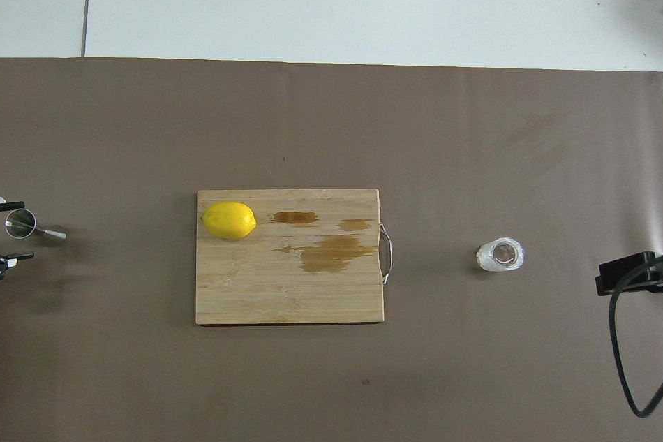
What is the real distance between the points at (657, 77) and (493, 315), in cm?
57.9
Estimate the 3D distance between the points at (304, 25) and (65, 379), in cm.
80.0
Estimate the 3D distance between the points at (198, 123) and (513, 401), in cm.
76.8
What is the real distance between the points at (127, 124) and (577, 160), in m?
0.858
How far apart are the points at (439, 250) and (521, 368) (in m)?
0.253
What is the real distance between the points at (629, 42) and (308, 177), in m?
0.692
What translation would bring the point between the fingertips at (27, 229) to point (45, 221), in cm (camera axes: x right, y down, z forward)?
-2.4, -1.8, 10.6
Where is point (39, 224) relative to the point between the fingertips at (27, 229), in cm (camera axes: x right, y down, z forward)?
-3.5, -1.3, 10.6
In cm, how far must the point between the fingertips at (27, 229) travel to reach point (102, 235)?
13.4
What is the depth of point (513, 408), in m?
0.848
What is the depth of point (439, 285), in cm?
88.0
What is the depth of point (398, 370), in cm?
85.4
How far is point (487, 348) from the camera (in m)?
0.857
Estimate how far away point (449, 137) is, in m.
0.920
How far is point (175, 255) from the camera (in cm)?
87.9
